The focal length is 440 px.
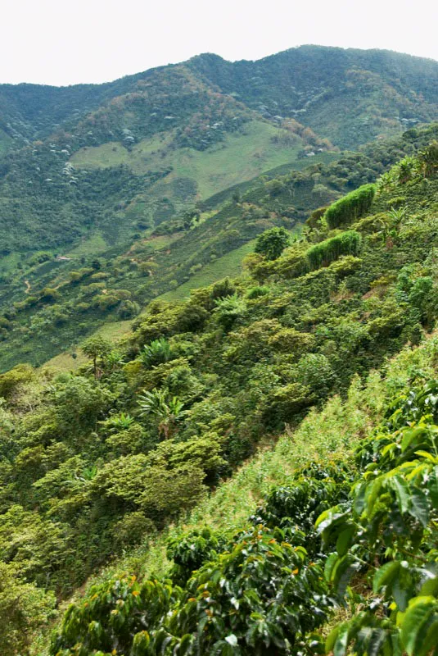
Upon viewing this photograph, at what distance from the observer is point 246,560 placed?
10.2 feet

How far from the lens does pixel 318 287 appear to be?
68.2ft

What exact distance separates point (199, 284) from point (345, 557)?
5604 centimetres

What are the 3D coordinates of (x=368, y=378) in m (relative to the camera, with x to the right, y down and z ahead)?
(3.93, 1.33, 11.58)

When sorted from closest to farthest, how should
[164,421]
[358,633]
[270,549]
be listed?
[358,633]
[270,549]
[164,421]

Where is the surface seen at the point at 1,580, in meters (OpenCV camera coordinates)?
(-5.08, 5.88, 10.24)

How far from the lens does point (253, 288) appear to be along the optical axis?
2494cm

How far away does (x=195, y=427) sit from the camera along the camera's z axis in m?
15.1

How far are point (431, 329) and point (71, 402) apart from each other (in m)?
15.8

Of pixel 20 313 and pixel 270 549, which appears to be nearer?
pixel 270 549

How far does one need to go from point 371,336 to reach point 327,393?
231 cm

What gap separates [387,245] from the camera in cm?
2130

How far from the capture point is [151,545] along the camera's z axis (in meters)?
10.9

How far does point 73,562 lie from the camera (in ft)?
41.7

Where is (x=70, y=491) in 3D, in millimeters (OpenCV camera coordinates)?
(-5328, 5873, 15781)

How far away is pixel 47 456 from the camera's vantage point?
727 inches

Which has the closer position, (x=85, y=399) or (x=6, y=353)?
(x=85, y=399)

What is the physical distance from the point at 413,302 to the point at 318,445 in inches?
271

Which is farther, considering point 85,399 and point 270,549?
point 85,399

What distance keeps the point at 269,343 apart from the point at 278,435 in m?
4.78

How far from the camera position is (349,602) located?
416 cm

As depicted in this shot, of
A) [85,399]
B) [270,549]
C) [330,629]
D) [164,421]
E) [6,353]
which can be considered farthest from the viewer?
[6,353]

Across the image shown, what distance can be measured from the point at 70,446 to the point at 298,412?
36.6ft
